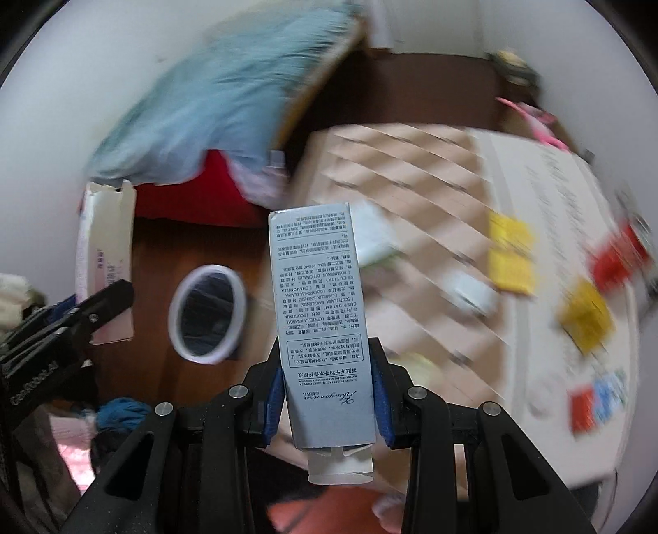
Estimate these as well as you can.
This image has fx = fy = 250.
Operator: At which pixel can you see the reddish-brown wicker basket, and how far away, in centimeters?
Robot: Reddish-brown wicker basket not found
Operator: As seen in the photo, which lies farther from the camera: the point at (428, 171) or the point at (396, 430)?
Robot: point at (428, 171)
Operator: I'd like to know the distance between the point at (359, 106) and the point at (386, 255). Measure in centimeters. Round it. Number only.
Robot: 141
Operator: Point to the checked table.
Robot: (411, 173)
